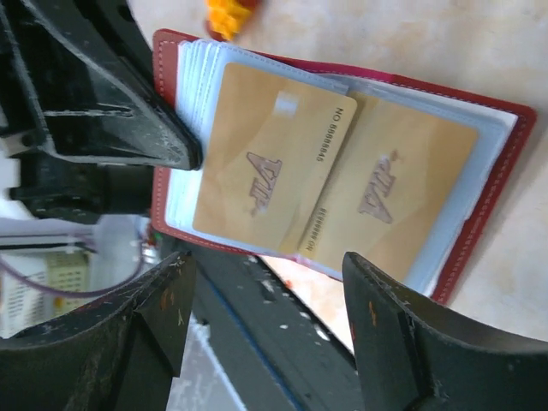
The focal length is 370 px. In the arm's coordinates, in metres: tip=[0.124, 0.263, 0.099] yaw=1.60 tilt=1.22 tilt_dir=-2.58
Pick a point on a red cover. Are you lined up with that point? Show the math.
Red cover: at (165, 38)
Going straight down, the gripper lands at: (398, 253)
Error right in the picture: about -0.016 m
Error up in the picture: about 0.087 m
Picture right, in the arm's axes = (cos(yaw), sin(yaw)) = (cos(1.60), sin(1.60)) = (-0.029, 1.000)
Picture up, in the arm's axes = (-sin(yaw), cos(yaw)) = (-1.000, -0.029)
Move = error right * picture right + error up * picture up = -0.016 * (-0.029, 1.000) + 0.087 * (-1.000, -0.029) = (-0.087, -0.019) m
New position = tip + move = (0.124, 0.263) + (-0.087, -0.019) = (0.037, 0.244) m
Length of the move = sqrt((-0.087)^2 + (-0.019)^2) = 0.089 m
Lined up (within 0.02 m)? 0.089 >= 0.02, so no
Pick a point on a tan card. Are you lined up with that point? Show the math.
Tan card: at (282, 119)
Going straight down, the gripper lands at: (398, 253)
Error right in the picture: about 0.008 m, after correcting for the viewing angle (in raw pixels, the point is left of the landing spot)
Error up in the picture: about 0.056 m
Picture right, in the arm's axes = (cos(yaw), sin(yaw)) = (cos(1.60), sin(1.60)) = (-0.029, 1.000)
Picture up, in the arm's axes = (-sin(yaw), cos(yaw)) = (-1.000, -0.029)
Move = error right * picture right + error up * picture up = 0.008 * (-0.029, 1.000) + 0.056 * (-1.000, -0.029) = (-0.056, 0.006) m
New position = tip + move = (0.124, 0.263) + (-0.056, 0.006) = (0.068, 0.269) m
Length of the move = sqrt((-0.056)^2 + 0.006^2) = 0.056 m
Lined up (within 0.02 m)? 0.056 >= 0.02, so no
